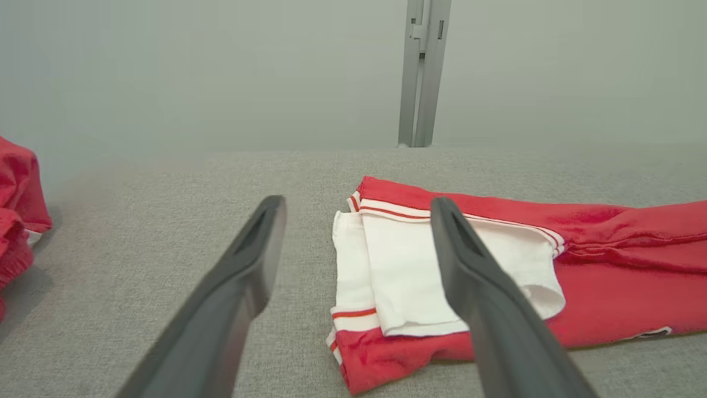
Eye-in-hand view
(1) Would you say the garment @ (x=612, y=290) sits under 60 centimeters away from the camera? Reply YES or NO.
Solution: YES
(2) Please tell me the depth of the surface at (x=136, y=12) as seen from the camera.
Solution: 65.0 centimeters
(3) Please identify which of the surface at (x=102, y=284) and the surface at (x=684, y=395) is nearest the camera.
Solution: The surface at (x=684, y=395)
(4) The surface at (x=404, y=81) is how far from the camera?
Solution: 75.5 centimeters
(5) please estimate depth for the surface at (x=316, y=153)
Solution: 47.9 centimeters
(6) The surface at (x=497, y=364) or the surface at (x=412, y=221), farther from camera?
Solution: The surface at (x=412, y=221)
